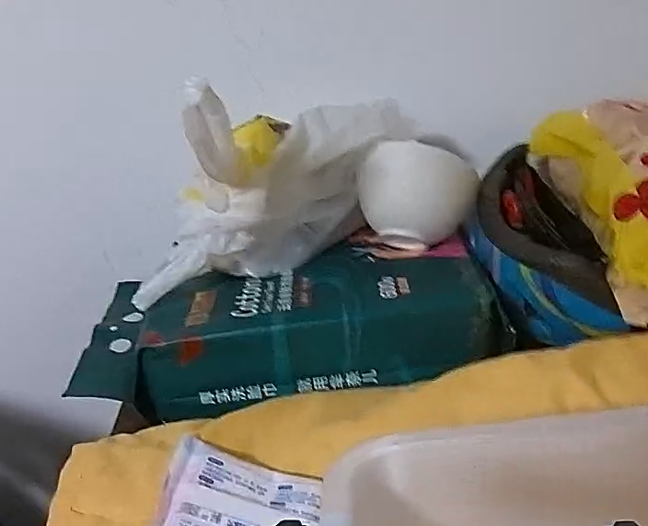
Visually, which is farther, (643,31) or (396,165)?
(643,31)

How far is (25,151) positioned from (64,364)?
0.247m

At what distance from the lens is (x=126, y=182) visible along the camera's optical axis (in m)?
0.649

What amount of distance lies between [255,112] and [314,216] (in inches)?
5.43

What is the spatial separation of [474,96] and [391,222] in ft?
0.534

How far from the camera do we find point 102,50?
0.591 metres

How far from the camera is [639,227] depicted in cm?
40.0

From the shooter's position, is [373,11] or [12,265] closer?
[373,11]

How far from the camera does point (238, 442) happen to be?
0.440 metres

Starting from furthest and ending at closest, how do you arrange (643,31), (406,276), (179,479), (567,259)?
1. (643,31)
2. (406,276)
3. (567,259)
4. (179,479)

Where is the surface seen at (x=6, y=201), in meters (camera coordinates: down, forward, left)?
(-0.073, 0.655, 0.328)

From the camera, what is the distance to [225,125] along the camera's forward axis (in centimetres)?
40.3

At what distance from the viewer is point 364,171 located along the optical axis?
0.539m

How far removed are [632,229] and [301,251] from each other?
265 millimetres

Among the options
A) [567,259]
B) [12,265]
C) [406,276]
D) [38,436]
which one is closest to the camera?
[567,259]

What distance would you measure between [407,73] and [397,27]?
44 millimetres

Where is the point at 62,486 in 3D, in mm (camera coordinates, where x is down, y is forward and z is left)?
(146, 437, 188)

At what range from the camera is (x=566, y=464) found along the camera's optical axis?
278 millimetres

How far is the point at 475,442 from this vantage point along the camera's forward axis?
276 millimetres

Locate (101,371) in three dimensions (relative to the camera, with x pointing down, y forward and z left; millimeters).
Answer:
(81, 531, 182)

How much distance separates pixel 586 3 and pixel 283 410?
442 millimetres

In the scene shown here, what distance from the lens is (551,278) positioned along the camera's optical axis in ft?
1.563

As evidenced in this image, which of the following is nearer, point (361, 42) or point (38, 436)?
point (361, 42)
